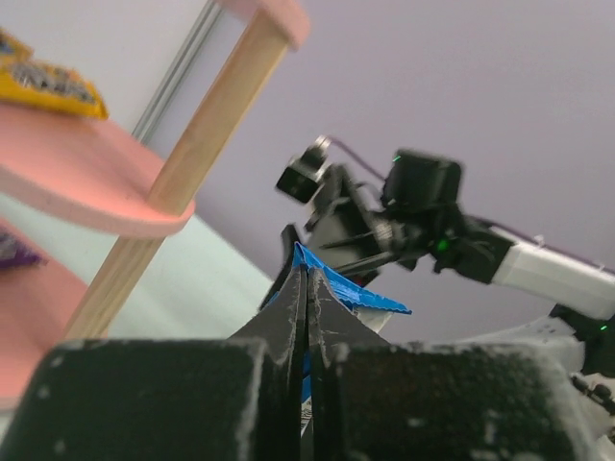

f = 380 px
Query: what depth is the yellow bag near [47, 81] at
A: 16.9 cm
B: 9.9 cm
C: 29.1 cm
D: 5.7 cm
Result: C
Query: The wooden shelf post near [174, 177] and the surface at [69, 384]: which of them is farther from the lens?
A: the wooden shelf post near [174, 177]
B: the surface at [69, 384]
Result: A
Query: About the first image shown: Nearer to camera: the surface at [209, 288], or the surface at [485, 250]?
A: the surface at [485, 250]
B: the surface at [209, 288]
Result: A
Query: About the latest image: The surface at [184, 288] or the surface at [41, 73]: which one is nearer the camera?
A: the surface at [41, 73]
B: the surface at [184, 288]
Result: A
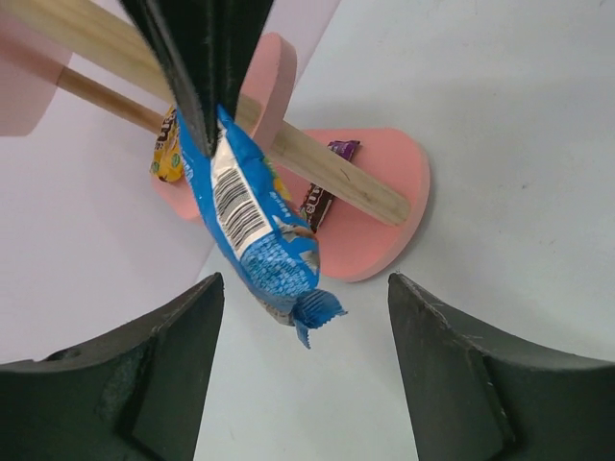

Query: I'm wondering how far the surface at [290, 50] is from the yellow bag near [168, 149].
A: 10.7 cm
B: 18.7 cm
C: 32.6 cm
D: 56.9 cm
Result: B
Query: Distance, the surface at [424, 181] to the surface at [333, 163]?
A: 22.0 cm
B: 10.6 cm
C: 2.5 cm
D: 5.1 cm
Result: B
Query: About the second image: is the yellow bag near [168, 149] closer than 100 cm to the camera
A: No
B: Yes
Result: B
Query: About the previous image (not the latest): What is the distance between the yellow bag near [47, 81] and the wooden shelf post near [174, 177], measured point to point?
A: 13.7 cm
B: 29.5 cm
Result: A
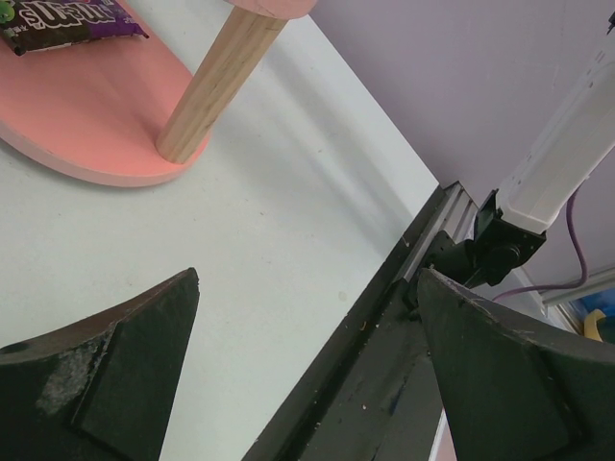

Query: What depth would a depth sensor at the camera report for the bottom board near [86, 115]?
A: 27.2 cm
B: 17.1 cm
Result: A
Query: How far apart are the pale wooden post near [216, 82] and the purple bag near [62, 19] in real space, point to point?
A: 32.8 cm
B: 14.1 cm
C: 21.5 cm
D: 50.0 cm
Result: B
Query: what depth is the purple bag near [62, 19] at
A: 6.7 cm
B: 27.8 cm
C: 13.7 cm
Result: B
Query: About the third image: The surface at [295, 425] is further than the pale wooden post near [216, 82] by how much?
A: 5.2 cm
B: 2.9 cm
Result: A
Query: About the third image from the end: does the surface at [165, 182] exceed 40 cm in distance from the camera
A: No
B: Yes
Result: A
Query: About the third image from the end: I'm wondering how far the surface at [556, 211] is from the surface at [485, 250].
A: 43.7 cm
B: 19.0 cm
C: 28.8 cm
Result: A
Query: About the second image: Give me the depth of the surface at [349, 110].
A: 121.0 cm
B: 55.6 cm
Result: B
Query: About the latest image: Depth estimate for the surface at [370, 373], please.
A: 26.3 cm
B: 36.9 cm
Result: B
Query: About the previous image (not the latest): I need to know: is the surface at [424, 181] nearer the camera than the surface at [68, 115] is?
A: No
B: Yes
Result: B
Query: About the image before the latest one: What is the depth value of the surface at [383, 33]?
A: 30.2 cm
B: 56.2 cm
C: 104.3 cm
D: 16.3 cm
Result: B
